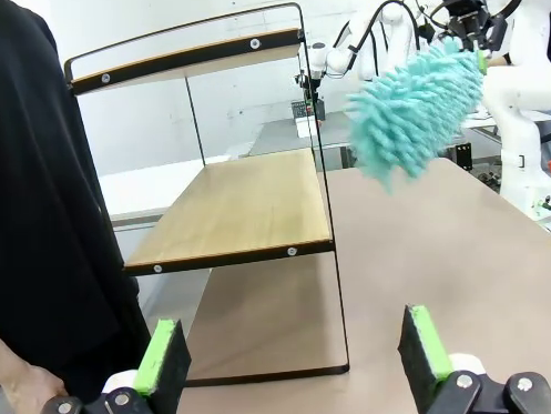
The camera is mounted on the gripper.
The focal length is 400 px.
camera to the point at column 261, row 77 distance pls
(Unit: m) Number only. 3.32
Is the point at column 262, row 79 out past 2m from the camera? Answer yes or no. yes
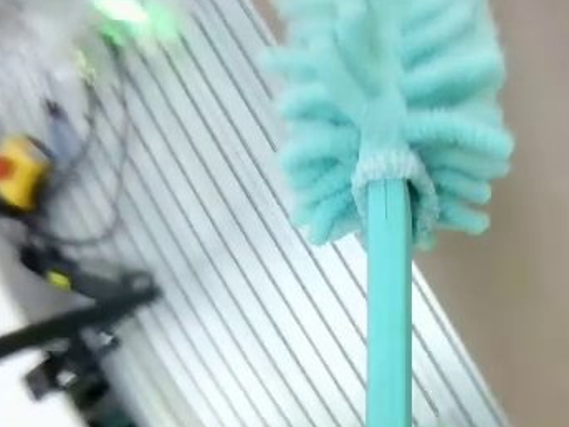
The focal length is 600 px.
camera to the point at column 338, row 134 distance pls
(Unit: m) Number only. 0.14
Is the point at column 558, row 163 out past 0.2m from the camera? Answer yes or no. yes
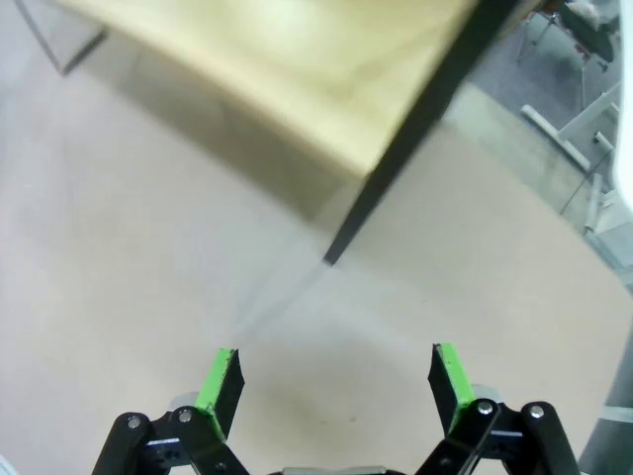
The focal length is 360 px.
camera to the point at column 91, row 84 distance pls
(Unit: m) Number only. 0.33
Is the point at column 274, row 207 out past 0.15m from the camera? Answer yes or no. yes
